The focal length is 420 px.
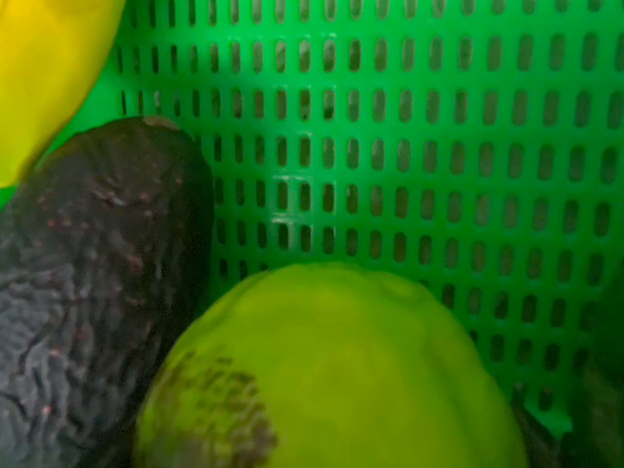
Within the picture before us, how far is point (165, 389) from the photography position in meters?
0.078

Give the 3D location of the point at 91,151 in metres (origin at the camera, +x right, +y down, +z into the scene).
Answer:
(-0.058, -0.021, 0.112)

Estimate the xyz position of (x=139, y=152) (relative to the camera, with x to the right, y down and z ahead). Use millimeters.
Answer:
(-46, -21, 113)

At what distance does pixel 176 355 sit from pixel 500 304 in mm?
96

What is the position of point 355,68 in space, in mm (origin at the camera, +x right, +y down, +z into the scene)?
(13, -46, 121)

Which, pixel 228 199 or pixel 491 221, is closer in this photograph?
pixel 491 221

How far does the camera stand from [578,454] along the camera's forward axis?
0.099m

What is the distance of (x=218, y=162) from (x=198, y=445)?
0.093 m

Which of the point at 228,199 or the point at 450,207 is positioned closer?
the point at 450,207

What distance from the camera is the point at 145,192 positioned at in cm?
11.0

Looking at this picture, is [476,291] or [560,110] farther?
[476,291]

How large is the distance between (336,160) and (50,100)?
0.271 feet

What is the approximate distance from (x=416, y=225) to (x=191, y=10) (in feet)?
0.315

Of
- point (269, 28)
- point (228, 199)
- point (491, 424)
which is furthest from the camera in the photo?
point (228, 199)

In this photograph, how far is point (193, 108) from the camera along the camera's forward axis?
140 mm

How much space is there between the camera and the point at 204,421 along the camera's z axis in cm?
6.9

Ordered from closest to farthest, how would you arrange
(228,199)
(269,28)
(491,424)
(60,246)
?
(491,424) → (60,246) → (269,28) → (228,199)

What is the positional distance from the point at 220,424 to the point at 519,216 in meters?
0.095

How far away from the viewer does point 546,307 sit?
12.3cm

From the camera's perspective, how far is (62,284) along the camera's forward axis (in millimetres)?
100

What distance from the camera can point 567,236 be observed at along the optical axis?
0.116m

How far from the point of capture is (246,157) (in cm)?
13.9

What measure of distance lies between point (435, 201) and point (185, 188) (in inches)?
2.86
